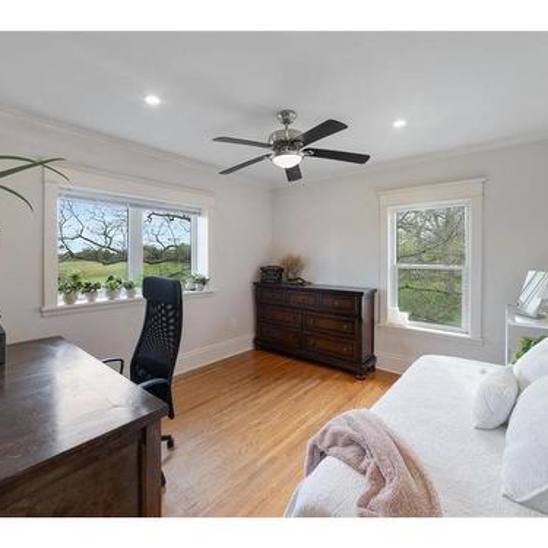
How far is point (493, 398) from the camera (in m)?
1.295
